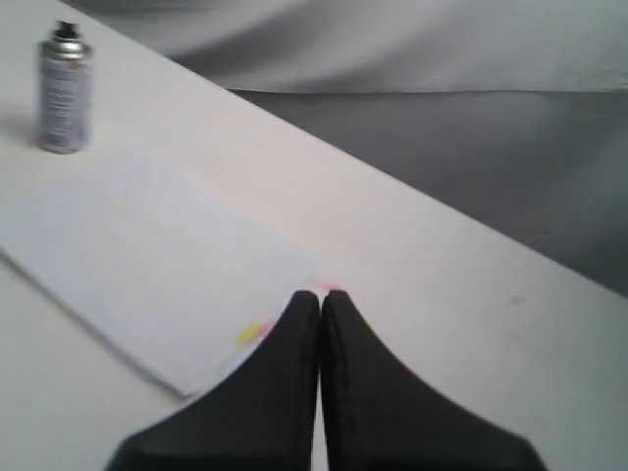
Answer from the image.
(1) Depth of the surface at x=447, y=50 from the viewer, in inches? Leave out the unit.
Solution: 36.6
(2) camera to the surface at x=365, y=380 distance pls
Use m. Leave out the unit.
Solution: 0.076
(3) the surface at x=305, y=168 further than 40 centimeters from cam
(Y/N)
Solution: Y
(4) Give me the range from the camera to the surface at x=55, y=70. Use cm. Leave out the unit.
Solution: 56.1
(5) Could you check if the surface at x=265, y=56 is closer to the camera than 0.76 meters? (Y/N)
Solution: N
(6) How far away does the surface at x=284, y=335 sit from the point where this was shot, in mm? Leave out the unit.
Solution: 92
